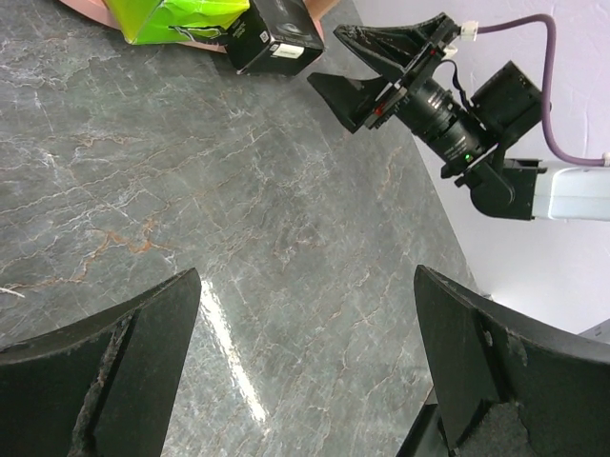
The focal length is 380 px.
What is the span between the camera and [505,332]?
3.19 inches

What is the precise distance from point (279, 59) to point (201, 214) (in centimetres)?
17.8

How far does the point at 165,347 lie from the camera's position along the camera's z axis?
0.373ft

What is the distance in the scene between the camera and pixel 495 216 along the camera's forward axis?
1.360 feet

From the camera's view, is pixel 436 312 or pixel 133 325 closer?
pixel 133 325

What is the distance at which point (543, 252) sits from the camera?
0.706 m

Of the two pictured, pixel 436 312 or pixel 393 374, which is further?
pixel 393 374

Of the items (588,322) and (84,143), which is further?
(588,322)

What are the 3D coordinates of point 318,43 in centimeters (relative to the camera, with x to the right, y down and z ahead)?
(0.9, -20.0, 39.7)

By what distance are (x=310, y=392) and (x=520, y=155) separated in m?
0.589

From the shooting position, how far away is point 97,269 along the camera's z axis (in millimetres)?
239

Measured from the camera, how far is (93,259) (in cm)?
24.0

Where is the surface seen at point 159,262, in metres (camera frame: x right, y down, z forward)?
(-0.110, 0.024, 0.272)

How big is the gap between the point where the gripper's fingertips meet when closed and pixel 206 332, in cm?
16.4

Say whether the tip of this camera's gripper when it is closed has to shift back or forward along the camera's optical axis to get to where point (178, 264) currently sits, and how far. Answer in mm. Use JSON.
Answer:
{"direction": "forward", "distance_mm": 134}

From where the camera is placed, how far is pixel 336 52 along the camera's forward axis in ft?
2.029

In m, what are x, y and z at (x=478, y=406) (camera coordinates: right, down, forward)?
(0.042, 0.044, 0.092)

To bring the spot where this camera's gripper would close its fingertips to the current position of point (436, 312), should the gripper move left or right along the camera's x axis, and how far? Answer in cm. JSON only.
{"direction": "right", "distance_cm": 4.3}

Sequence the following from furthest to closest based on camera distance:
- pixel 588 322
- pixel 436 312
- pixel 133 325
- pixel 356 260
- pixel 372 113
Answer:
pixel 588 322
pixel 356 260
pixel 372 113
pixel 436 312
pixel 133 325

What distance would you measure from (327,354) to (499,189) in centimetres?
25.0

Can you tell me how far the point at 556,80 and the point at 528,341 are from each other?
2.364 feet

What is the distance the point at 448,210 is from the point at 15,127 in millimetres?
718

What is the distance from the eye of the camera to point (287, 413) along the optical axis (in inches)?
12.29

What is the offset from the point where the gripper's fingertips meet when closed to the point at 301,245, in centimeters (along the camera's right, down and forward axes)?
(-0.7, -0.3, 24.7)

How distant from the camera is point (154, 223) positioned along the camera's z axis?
11.01 inches

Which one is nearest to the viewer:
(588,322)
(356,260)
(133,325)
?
(133,325)

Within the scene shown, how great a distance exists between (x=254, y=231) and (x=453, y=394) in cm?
26.5
